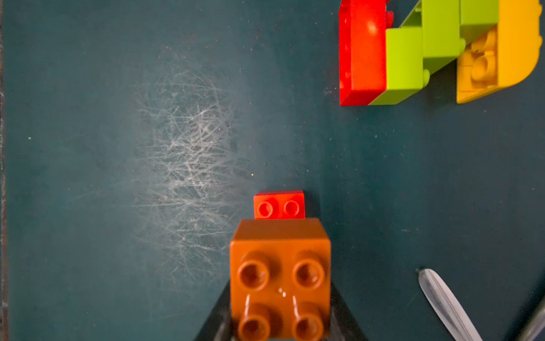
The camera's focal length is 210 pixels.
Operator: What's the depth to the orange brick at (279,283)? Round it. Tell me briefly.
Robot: Somewhere near 7 centimetres.
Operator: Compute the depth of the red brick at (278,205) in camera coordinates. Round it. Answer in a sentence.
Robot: It's 13 centimetres away.
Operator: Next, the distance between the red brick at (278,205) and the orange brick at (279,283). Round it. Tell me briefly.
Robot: About 7 centimetres, straight-line.
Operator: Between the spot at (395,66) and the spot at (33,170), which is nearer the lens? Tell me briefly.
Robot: The spot at (395,66), by the look of it.
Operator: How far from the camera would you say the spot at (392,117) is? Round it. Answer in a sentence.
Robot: The spot at (392,117) sits about 15 centimetres away.
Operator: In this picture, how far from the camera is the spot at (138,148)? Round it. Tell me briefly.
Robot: Depth: 16 centimetres.
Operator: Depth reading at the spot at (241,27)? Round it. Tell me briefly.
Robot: 15 centimetres or so.
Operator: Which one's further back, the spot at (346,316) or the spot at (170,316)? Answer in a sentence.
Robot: The farther one is the spot at (170,316).
